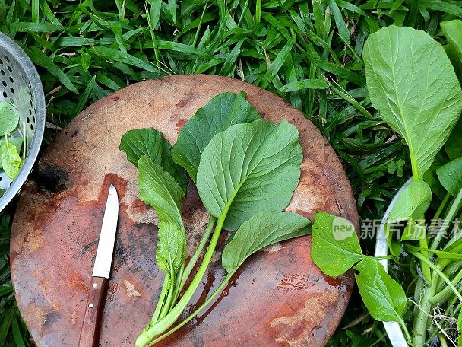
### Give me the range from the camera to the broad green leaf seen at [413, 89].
About 25.9 inches.

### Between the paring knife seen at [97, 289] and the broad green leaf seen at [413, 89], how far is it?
About 14.8 inches.

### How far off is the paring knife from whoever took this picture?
About 27.7 inches.

